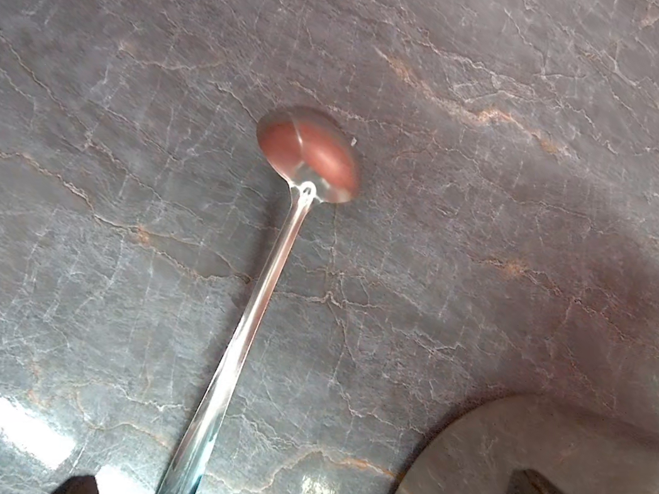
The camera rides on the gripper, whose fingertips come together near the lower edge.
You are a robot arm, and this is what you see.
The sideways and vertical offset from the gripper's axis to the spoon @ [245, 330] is 3.4 centimetres left and 6.3 centimetres down.
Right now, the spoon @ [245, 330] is 15.8 centimetres from the gripper tips.
